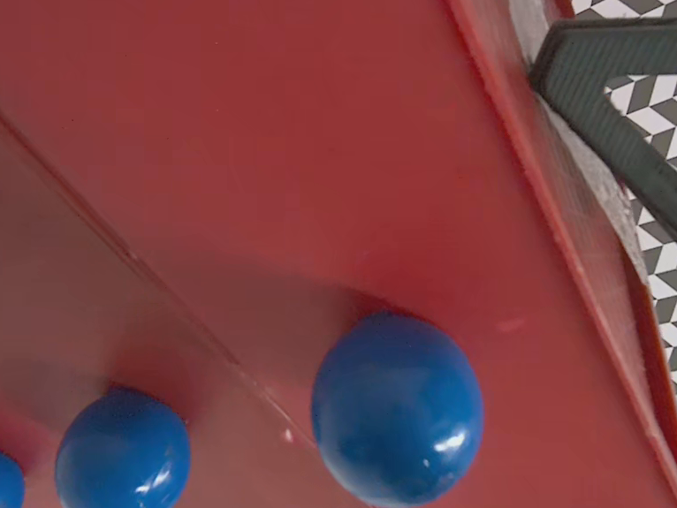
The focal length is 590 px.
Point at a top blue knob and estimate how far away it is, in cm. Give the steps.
Pixel: (396, 410)
Edge pixels: (333, 476), (460, 348)
Span in pixels = sqrt((460 - 333)^2 + (476 - 348)^2) = 180 px
True span: about 3.3 cm
Distance = focal length * true span / span in pixels = 590 * 3.3 / 180 = 10.8 cm
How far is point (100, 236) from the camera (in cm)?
11.9
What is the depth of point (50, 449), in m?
0.179
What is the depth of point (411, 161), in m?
0.096
